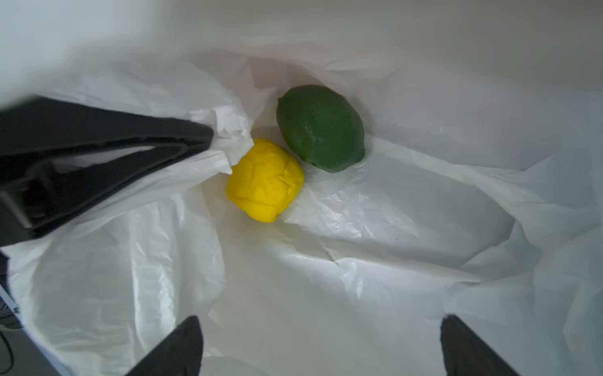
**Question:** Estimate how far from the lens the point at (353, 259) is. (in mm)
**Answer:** 266

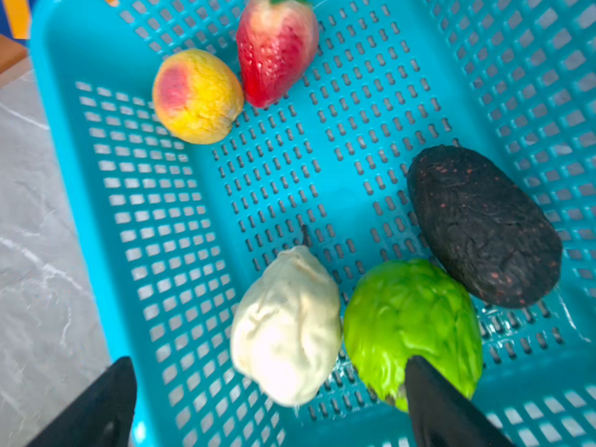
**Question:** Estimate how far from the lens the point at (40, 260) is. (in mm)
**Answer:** 299

